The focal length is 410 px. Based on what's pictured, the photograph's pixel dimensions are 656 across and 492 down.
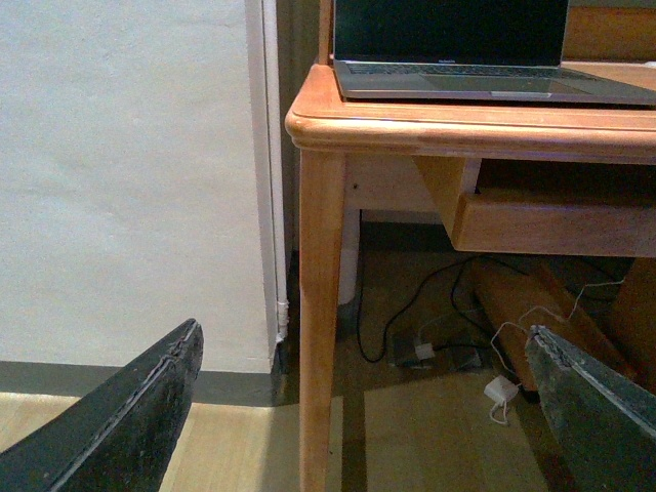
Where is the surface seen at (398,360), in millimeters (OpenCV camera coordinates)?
(182, 280, 1055)

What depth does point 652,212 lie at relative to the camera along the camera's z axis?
0.315 meters

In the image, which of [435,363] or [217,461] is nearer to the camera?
[217,461]

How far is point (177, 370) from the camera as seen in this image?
86 mm

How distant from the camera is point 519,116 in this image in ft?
1.105

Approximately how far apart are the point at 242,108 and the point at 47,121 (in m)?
0.302

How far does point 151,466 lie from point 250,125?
0.606 m

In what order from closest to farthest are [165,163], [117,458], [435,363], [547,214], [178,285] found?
[117,458]
[547,214]
[165,163]
[178,285]
[435,363]

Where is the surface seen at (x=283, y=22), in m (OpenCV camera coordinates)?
(-0.073, -0.379, 0.670)

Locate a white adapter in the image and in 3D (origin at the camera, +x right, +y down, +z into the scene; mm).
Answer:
[499,395], at (401, 334, 948)

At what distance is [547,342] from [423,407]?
0.930 meters

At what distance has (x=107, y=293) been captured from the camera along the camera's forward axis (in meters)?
0.792

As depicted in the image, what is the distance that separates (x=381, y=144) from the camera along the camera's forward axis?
310 millimetres

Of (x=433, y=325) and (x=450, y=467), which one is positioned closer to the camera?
(x=450, y=467)

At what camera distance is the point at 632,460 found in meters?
0.071

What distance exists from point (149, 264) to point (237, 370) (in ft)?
1.004

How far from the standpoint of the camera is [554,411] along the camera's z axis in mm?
90

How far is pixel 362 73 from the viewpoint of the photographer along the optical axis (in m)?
0.457
